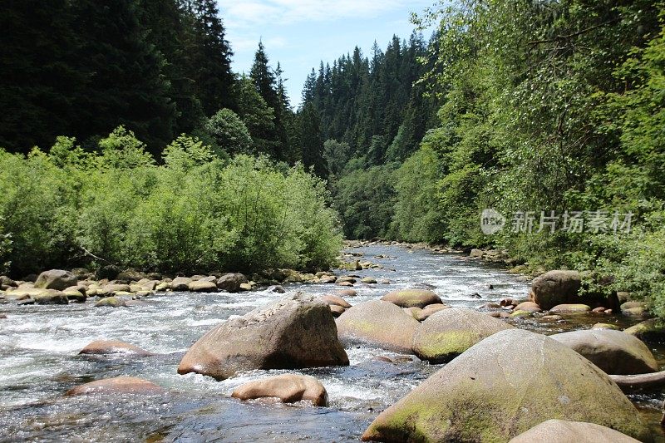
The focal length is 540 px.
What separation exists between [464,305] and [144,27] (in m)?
36.8

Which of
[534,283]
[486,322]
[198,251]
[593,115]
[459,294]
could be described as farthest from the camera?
[198,251]

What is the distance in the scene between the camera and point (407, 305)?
14438 mm

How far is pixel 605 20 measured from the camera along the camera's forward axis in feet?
42.9

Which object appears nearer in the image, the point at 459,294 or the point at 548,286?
the point at 548,286

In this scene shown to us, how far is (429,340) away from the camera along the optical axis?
9508 mm

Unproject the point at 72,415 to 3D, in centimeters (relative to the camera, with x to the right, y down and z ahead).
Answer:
(-305, 227, 633)

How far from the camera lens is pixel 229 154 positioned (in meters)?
47.6

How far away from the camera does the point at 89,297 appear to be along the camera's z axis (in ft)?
55.5

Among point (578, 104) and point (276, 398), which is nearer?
point (276, 398)

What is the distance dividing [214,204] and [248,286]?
5074 millimetres

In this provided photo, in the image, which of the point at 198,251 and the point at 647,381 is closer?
the point at 647,381

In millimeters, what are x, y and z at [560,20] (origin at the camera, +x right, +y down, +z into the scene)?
(5624, -4958, 13297)

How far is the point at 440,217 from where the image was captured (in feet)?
168

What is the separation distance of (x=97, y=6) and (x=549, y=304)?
37581mm

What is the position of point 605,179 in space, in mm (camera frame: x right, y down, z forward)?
(6394, -973, 12633)

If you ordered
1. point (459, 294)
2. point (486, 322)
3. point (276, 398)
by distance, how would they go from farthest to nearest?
point (459, 294) → point (486, 322) → point (276, 398)

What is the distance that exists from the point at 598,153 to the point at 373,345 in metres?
8.10

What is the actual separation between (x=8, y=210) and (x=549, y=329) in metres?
18.0

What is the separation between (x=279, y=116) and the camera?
7144cm

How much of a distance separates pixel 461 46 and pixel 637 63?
21.7 ft

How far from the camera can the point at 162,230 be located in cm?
2197

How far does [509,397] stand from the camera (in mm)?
5309
